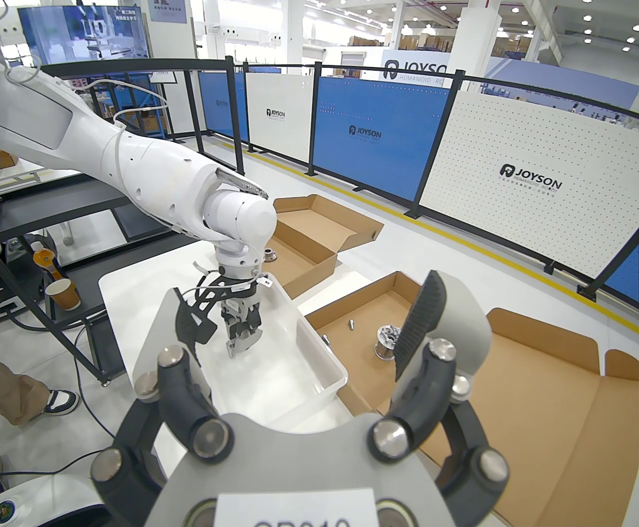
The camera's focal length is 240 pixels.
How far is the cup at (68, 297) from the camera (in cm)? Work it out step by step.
Real size: about 10.8 cm
Edges: (53, 282), (77, 306)
Size in the image = sqrt((77 - 53)^2 + (306 - 282)^2) = 34 px
Depth = focal length * real size / size in the image = 240 * 10.8 / 34 = 76.2 cm
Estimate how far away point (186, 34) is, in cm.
250.2
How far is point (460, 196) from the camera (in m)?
1.812
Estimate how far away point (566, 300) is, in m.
1.388
